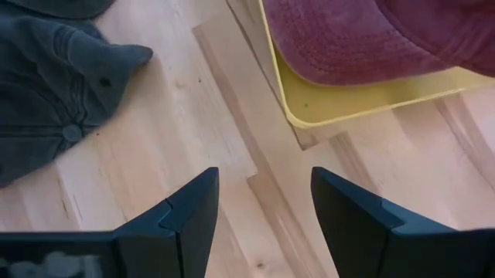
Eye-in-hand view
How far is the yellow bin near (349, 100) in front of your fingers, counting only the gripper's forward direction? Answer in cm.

13cm

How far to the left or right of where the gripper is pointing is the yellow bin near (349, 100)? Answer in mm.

right: 83mm

